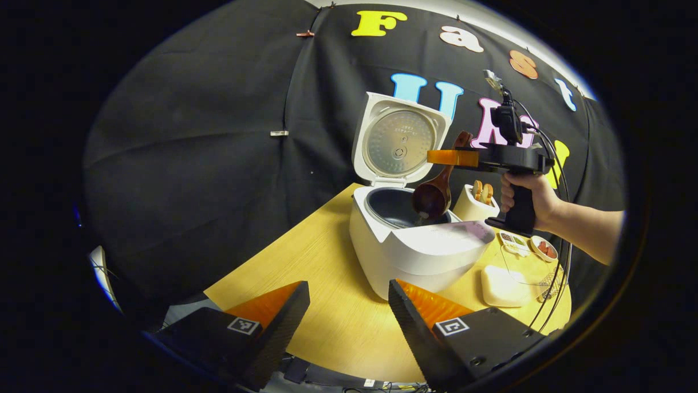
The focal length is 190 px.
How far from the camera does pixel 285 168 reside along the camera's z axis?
36.77 inches

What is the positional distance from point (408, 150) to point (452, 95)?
20.29 inches

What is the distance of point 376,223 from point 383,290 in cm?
14.3

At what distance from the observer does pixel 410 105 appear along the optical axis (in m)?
0.36

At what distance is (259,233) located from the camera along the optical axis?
0.91 meters

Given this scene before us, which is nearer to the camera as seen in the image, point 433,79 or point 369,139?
point 369,139

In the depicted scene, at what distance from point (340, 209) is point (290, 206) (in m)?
0.48

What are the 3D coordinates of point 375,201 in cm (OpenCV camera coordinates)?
(6.8, 1.5, 45.6)

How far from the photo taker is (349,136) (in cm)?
84.0

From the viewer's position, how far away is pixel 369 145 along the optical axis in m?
0.42

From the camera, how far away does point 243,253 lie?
0.83 metres

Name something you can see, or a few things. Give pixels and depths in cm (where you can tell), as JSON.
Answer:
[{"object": "small round bowl", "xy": [544, 250]}, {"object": "small white divided dish", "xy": [515, 241]}, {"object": "white rice cooker", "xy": [406, 243], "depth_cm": 23.1}, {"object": "pale wooden table", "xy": [323, 266], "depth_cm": 39.1}, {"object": "pale rounded block", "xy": [504, 286]}, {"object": "dark brown wooden spoon", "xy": [435, 191]}]

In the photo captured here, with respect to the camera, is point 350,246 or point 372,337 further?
point 350,246

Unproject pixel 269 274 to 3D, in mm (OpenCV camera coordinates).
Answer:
(-170, 188, 335)

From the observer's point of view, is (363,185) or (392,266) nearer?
(392,266)

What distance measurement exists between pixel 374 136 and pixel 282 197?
746mm

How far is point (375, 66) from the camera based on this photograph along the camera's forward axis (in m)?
0.67

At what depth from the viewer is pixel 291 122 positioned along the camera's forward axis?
0.85 m
